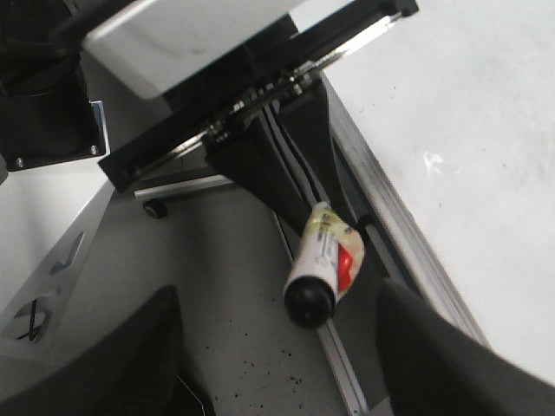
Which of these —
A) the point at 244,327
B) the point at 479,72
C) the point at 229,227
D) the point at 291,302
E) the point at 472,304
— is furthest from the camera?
the point at 229,227

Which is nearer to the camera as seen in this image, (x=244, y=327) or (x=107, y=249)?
(x=244, y=327)

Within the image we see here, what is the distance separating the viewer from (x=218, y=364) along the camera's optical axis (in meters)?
1.117

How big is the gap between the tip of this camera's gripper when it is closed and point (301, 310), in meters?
0.028

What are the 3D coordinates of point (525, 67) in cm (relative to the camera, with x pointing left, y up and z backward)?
(-15.9, 8.5, -27.8)

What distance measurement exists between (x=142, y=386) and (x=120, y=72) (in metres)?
0.085

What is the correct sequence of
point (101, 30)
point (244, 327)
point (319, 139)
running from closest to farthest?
point (101, 30) < point (319, 139) < point (244, 327)

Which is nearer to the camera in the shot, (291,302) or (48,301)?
(291,302)

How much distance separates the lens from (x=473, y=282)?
26.5cm

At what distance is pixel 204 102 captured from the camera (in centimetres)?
18.0

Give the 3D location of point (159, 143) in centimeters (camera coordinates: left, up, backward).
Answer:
(5.4, 2.5, -19.0)

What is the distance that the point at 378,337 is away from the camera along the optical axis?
0.114 metres

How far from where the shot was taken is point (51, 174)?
1.370ft

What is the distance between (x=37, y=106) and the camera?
344mm

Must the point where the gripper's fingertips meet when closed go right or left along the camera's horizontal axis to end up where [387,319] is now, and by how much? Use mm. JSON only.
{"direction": "right", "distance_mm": 25}

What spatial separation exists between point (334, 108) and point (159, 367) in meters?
0.314

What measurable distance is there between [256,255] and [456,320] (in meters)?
1.001

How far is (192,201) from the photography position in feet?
4.578

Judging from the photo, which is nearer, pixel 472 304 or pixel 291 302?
pixel 291 302

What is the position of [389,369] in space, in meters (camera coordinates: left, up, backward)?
(-0.027, -0.042, -0.105)

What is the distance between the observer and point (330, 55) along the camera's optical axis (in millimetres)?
178

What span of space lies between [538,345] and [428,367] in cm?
19.9

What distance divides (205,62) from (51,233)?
34.8cm

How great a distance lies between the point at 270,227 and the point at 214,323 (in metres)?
0.314

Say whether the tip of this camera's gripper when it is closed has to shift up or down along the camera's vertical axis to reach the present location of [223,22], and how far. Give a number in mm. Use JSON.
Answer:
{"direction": "up", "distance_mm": 79}

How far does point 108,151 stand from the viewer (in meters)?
0.417

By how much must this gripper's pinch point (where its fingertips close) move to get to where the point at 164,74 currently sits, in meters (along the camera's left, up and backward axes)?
(0.034, 0.068, -0.006)
